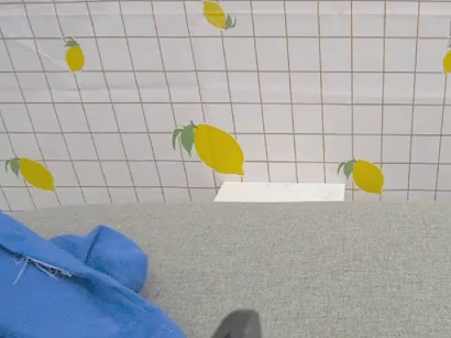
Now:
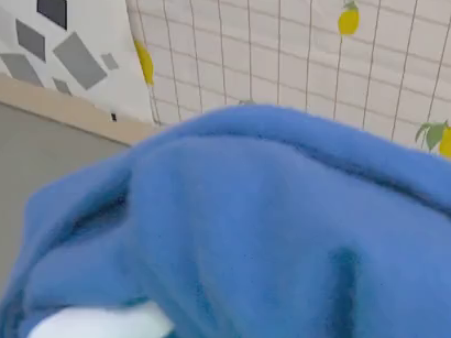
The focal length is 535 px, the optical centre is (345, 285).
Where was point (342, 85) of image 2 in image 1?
[92, 117]
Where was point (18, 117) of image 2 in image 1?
out of view
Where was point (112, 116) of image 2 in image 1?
out of view
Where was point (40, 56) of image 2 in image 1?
out of view
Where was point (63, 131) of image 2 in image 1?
out of view
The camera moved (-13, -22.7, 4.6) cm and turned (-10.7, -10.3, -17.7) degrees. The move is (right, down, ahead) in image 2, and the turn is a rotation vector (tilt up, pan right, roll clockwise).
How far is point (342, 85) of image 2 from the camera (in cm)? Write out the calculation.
In image 1: (92, 117)
Lens distortion: small
Corrected for the turn = (92, 117) rotated by (10.7, 10.3, 17.7) degrees = (262, -45)
Shift in y = -45 - 85 = -130 px
Pixels from centre = -45 - 285 = -330 px
Depth = (focal length * move down - pixels from centre * move ahead) / shift = (535 * (-22.7) - (-330) * 4.6) / (-130) = (-12144.5 - (-1518)) / (-130) = -10626.5 / (-130) = 81.7 cm
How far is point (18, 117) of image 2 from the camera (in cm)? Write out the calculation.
In image 1: out of view, so can't triangulate
Depth ≈ 112.2 cm
